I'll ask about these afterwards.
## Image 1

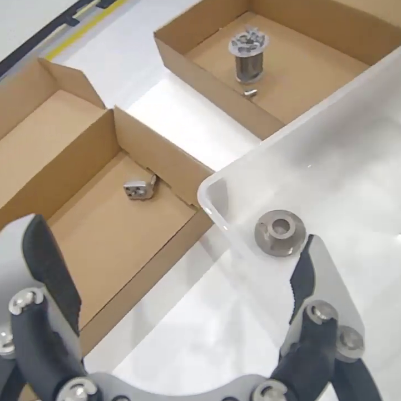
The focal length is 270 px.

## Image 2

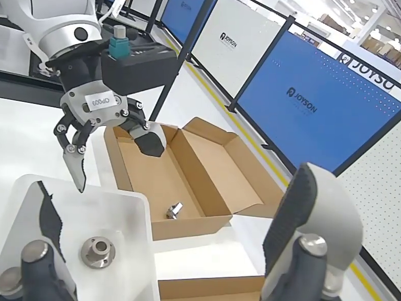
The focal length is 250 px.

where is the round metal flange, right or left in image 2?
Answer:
left
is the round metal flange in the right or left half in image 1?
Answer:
right
